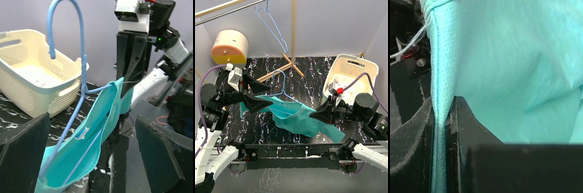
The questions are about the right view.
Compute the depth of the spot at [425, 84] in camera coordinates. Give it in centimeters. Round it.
Roughly 57 centimeters.

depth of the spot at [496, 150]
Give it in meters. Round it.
Roughly 0.04 meters.

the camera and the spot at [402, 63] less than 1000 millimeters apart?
Yes.

